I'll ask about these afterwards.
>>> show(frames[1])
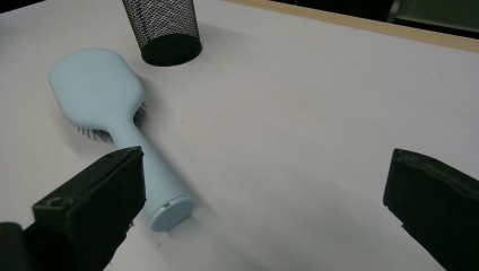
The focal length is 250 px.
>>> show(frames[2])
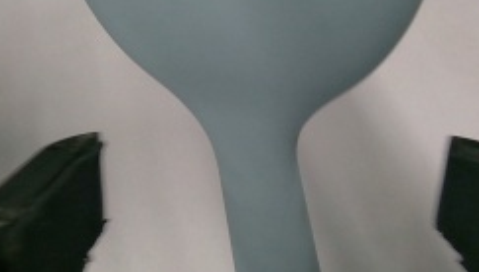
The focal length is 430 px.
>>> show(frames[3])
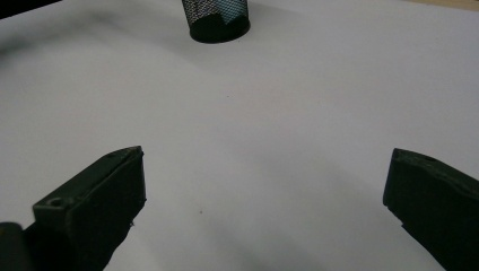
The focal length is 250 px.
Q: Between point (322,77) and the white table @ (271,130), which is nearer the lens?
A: The white table @ (271,130) is the nearer one.
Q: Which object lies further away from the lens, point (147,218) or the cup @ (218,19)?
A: My answer is the cup @ (218,19).
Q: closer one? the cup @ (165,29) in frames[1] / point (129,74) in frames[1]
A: Should be point (129,74) in frames[1].
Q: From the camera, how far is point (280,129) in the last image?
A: Close to 19.9 centimetres.
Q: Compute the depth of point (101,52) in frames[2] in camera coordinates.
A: I'd say 32.4 centimetres.
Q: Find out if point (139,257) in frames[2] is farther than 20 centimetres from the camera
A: yes
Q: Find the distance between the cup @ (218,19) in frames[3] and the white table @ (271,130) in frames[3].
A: It comes to 17.3 centimetres.
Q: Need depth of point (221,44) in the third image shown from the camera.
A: It's roughly 30.5 centimetres from the lens.
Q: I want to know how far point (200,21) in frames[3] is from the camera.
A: Maybe 29.6 centimetres.
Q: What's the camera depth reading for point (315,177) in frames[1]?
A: Looks like 18.9 centimetres.
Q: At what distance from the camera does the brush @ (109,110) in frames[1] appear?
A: I'd estimate 20.8 centimetres.
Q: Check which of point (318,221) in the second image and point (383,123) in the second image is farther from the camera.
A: It would be point (383,123) in the second image.
